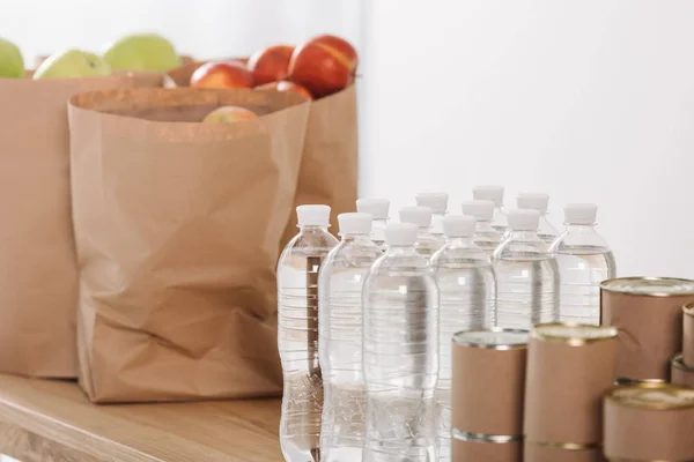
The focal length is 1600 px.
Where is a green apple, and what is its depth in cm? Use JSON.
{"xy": [141, 53], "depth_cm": 194.1}
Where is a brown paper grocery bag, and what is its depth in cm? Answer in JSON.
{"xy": [181, 241], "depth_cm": 163.2}
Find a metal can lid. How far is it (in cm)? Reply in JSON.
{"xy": [573, 333], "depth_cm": 119.9}
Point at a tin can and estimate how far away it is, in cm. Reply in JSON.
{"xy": [567, 385], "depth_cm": 117.5}
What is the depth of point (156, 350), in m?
1.683
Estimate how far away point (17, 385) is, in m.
1.771
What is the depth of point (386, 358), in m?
1.383
